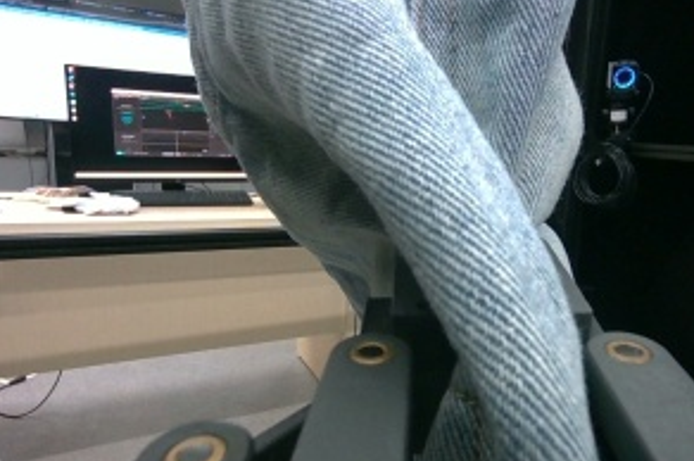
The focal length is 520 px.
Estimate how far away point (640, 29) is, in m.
1.36
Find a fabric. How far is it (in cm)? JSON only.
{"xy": [388, 91], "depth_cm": 7.0}
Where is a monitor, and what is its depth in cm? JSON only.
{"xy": [143, 139], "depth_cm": 168.9}
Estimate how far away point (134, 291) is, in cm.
147.8
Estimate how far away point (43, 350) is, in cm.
140.1
